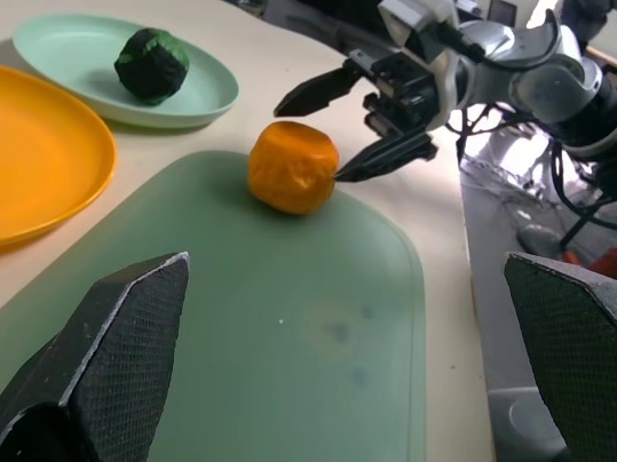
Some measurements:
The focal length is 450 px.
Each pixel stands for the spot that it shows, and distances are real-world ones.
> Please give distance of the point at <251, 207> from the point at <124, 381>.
10.6 inches
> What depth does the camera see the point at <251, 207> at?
13.2 inches
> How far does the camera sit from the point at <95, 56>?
16.4 inches
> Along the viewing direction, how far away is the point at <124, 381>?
2.7 inches
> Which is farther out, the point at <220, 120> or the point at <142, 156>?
the point at <220, 120>
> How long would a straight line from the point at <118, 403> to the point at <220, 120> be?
15.2 inches
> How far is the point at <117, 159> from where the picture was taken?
12.6 inches
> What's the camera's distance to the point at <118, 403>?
2.6 inches
